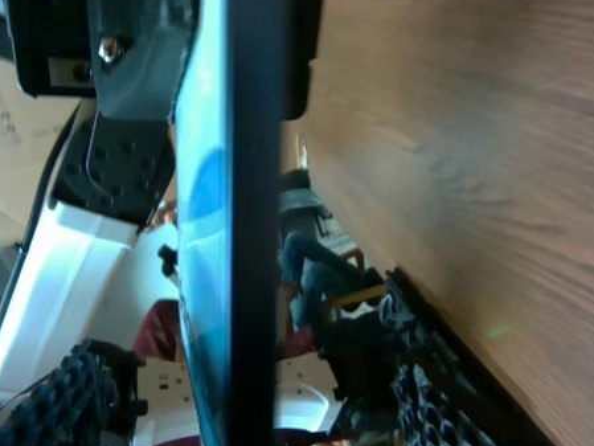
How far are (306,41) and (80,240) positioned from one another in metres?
0.179

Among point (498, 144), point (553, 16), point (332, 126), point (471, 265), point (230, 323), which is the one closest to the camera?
point (230, 323)

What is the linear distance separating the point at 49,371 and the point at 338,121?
0.538 meters

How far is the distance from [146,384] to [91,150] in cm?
23.9

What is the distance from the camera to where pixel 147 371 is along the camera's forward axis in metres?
0.379

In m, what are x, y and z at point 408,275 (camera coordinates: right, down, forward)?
(0.149, 0.072, 0.598)

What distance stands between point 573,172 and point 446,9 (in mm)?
170

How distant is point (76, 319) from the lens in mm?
275

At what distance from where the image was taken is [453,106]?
1.288ft

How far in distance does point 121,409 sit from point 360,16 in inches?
19.27

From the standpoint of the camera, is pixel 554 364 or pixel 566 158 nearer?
pixel 566 158

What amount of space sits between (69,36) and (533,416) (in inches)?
18.18

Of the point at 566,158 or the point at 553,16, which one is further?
the point at 566,158

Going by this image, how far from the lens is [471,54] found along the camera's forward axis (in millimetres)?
351

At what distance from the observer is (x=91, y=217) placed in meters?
0.235

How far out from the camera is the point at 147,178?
9.06 inches

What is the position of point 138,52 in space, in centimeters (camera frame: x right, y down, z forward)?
(-4.7, -5.0, 12.3)

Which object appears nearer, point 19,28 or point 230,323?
point 230,323

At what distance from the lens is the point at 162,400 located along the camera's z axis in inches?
14.28

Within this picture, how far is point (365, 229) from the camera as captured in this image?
2.349ft

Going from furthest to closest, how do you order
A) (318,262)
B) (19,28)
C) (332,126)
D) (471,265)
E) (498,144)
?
(318,262) > (332,126) > (471,265) > (498,144) > (19,28)

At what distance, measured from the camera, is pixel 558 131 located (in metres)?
0.292

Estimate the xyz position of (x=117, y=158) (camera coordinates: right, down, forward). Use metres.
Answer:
(-0.095, -0.034, 0.219)
